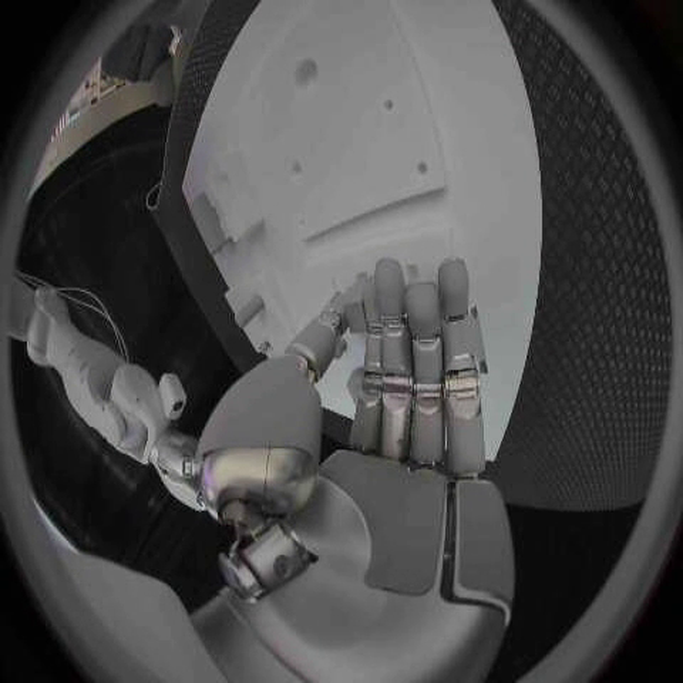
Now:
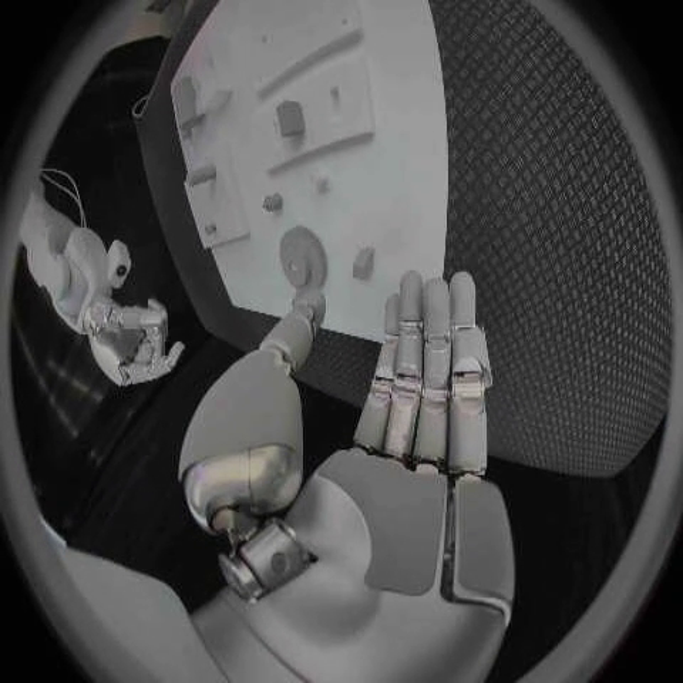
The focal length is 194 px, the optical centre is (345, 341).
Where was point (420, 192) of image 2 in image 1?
[498, 364]
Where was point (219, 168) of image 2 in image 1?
[267, 298]
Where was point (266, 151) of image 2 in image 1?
[324, 299]
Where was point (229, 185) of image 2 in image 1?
[282, 318]
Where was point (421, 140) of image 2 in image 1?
[507, 321]
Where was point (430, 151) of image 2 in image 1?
[514, 332]
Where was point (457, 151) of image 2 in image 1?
[540, 334]
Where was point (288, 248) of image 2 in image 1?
[359, 388]
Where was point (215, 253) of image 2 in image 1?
[268, 353]
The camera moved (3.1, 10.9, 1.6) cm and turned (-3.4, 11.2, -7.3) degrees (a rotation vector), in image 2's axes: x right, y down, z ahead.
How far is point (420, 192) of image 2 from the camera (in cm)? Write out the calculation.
In image 1: (498, 364)
Lens distortion: too large to triangulate
Depth ~ 12.3 cm
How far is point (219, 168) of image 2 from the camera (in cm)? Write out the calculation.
In image 1: (267, 298)
Lens distortion: too large to triangulate
Depth ~ 17.5 cm
